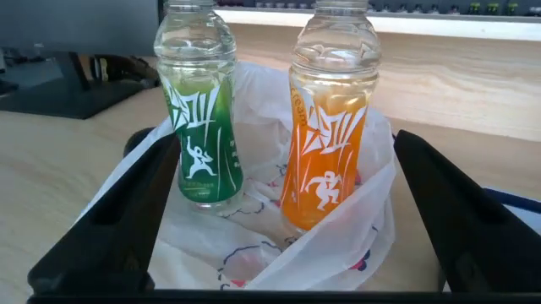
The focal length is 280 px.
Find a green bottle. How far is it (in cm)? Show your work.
Location: (199, 134)
Edge pixels: (167, 107), (231, 103)
Apparent size = √((231 − 167)² + (107 − 103)²) = 64 px
Real size ≈ 5.6 cm
Depth = focal length × real size ÷ apparent size = 280 × 5.6 ÷ 64 = 24.5 cm
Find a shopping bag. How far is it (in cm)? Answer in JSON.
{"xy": [347, 252], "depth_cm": 22.2}
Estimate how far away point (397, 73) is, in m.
0.526
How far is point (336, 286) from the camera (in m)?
0.209
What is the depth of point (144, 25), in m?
0.515
